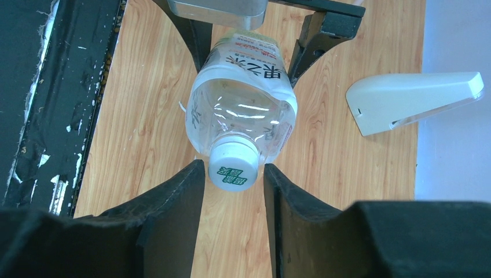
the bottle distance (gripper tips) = 43 mm
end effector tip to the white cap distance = 10 mm
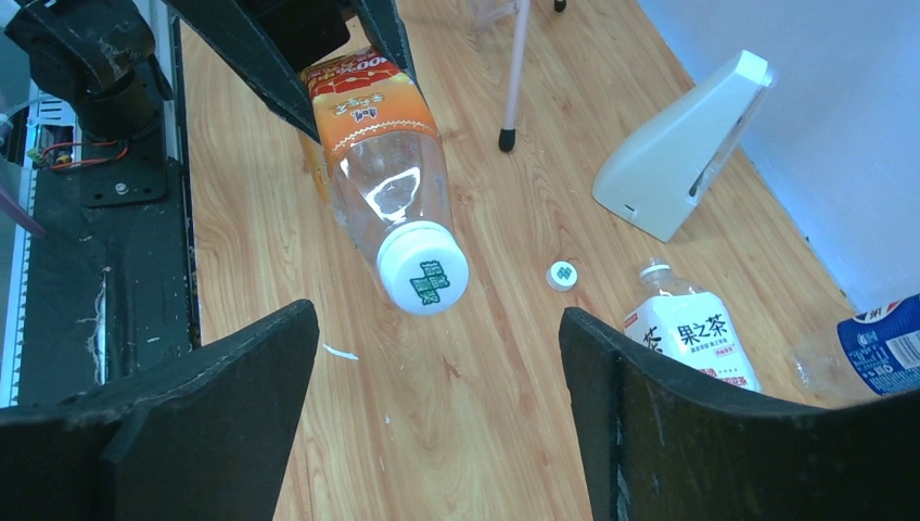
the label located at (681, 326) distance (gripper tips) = 336 mm
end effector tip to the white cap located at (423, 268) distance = 17 mm
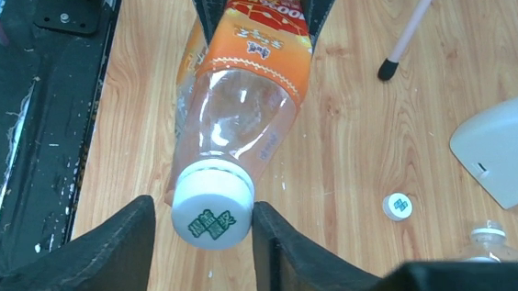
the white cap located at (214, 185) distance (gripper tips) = 15 mm
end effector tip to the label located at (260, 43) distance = 76 mm
